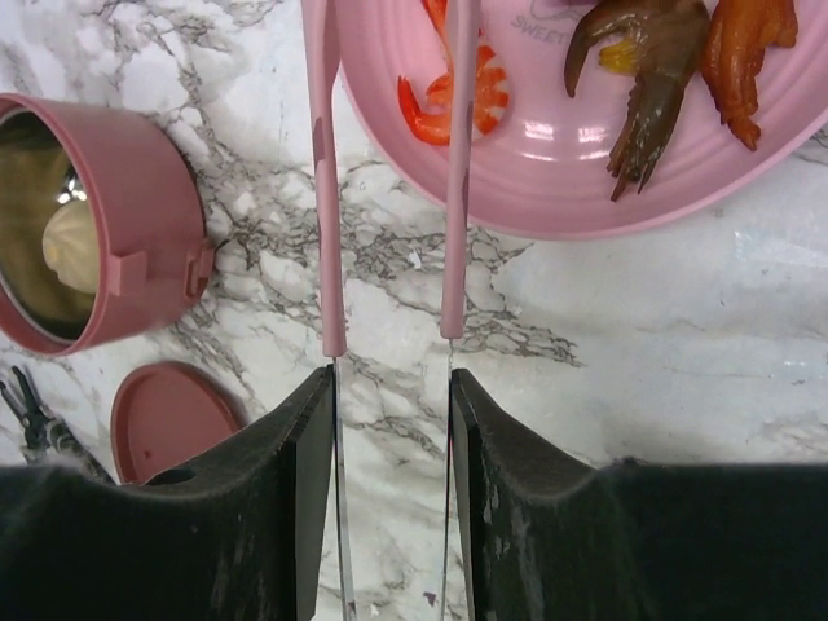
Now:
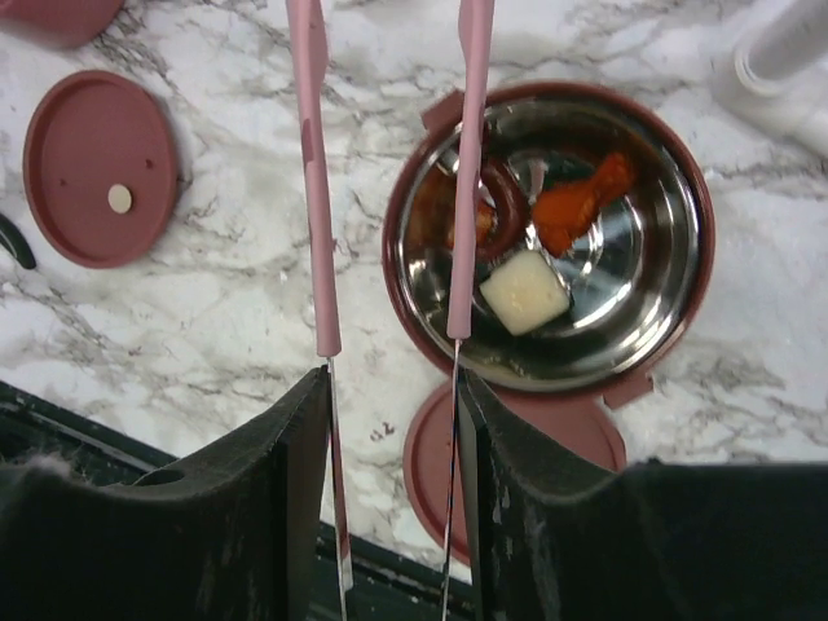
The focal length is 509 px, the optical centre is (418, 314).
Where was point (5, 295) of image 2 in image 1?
hidden
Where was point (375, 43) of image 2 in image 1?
hidden
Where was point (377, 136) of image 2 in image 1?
hidden
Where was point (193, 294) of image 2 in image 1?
hidden
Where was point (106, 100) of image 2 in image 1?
[183, 391]
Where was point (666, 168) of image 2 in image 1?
out of view
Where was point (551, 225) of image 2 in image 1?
out of view
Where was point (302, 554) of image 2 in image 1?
on the gripper
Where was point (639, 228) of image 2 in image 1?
out of view
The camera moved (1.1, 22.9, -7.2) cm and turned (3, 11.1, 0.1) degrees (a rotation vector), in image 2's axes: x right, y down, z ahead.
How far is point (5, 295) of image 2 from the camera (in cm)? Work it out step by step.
In image 1: hidden, so can't triangulate
Depth ≈ 43.9 cm
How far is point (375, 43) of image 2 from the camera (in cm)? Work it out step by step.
In image 1: hidden, so can't triangulate
Depth ≈ 32.2 cm
